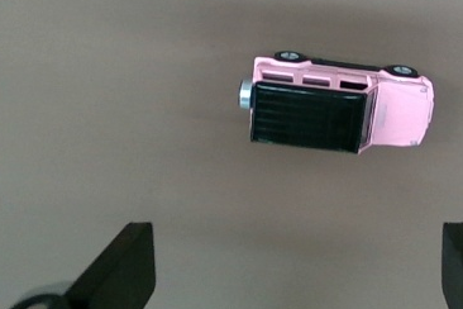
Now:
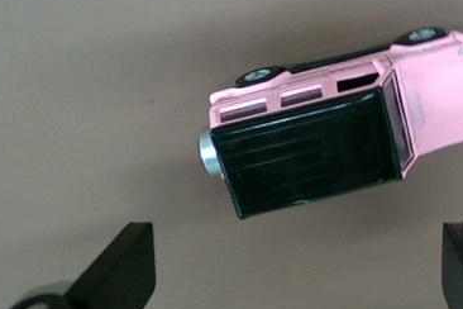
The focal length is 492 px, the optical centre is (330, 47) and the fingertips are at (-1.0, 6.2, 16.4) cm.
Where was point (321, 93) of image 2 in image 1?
[329, 84]
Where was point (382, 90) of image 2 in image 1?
[366, 96]
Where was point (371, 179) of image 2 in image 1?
[339, 147]
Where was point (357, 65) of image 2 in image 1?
[356, 74]
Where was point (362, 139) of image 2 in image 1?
[343, 121]
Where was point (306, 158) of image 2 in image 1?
[306, 120]
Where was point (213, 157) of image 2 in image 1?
[247, 97]
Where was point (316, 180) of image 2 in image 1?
[306, 135]
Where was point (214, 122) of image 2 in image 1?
[257, 76]
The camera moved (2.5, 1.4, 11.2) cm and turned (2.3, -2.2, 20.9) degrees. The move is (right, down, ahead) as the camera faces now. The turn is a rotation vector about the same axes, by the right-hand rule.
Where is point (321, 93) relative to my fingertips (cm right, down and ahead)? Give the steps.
Match in image 1: (329, 84)
Lens distortion: small
With the camera's turn undone = (329, 84) rotated by (-2.3, 2.2, -20.9) degrees = (364, 98)
Parallax in x = 364 − 321 = 43 px
Pixels from centre = 364 − 330 = 34 px
Depth = (focal length × move right − pixels from centre × move ahead) / parallax = (492 × 2.5 − 34 × 11.2) / 43 = (1230 − 380.8) / 43 = 849.2 / 43 = 19.7 cm
Right of the camera = (x − centre x) × depth / focal length = (321 − 330) × 19.7 / 492 = -0.4 cm
Down from the camera = (y − centre y) × depth / focal length = (93 − 47) × 19.7 / 492 = 1.8 cm
From the fingertips = (right, down, depth) − fingertips = (-0.4, 1.8, 19.7) − (-1.0, 6.2, 16.4) = (0.6, -4.4, 3.3) cm
If I closed now, would that point be between the fingertips? no
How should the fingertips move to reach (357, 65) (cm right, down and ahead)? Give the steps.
Match in image 1: (356, 74)
Lens distortion: small
With the camera's turn undone = (356, 74) rotated by (-2.3, 2.2, -20.9) degrees = (386, 79)
Parallax in x = 386 − 357 = 29 px
Pixels from centre = 386 − 330 = 56 px
Depth = (focal length × move right − pixels from centre × move ahead) / parallax = (492 × 2.5 − 56 × 11.2) / 29 = (1230 − 627.2) / 29 = 602.8 / 29 = 20.8 cm
Right of the camera = (x − centre x) × depth / focal length = (357 − 330) × 20.8 / 492 = 1.1 cm
Down from the camera = (y − centre y) × depth / focal length = (65 − 47) × 20.8 / 492 = 0.8 cm
From the fingertips = (right, down, depth) − fingertips = (1.1, 0.8, 20.8) − (-1.0, 6.2, 16.4) = (2.1, -5.4, 4.4) cm
If I closed now, would that point be between the fingertips? no
